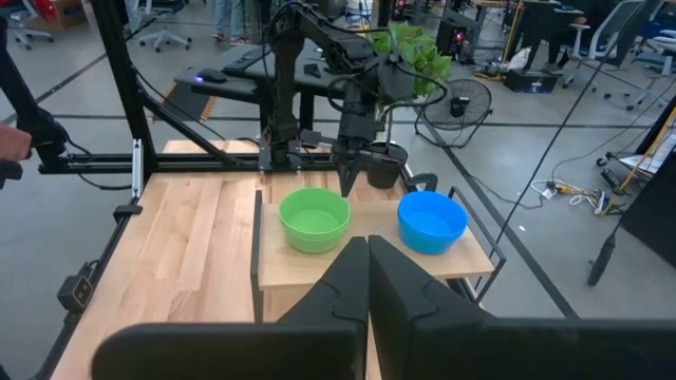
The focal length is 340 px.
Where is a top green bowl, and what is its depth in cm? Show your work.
Position in the image: (313, 207)
Opposite edges: (279, 212), (349, 212)
Span in pixels = 349 - 279 = 70 px
Actual span ≈ 12.1 cm
Depth = focal length × actual span / span in pixels = 340 × 12.1 / 70 = 58.8 cm
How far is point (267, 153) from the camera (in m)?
1.003
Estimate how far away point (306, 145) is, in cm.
59.0
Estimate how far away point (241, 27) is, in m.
4.387
